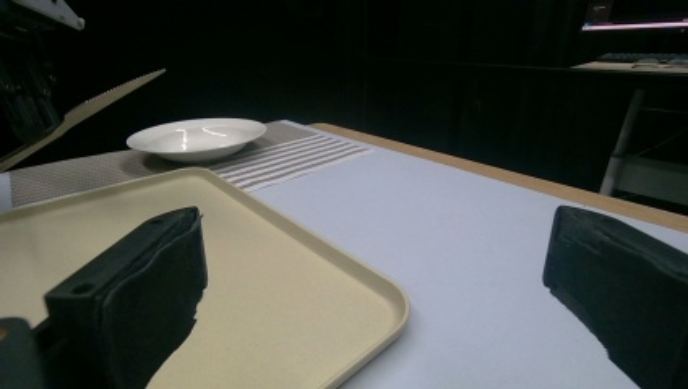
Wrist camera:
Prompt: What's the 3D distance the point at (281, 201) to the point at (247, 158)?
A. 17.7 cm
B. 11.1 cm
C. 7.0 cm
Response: A. 17.7 cm

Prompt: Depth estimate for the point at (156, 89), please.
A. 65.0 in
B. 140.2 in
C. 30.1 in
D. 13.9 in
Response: C. 30.1 in

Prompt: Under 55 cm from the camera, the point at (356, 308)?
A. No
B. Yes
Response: B. Yes

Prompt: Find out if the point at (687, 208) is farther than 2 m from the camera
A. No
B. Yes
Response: A. No

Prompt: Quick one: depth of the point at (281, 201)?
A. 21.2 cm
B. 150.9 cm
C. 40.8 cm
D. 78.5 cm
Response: C. 40.8 cm

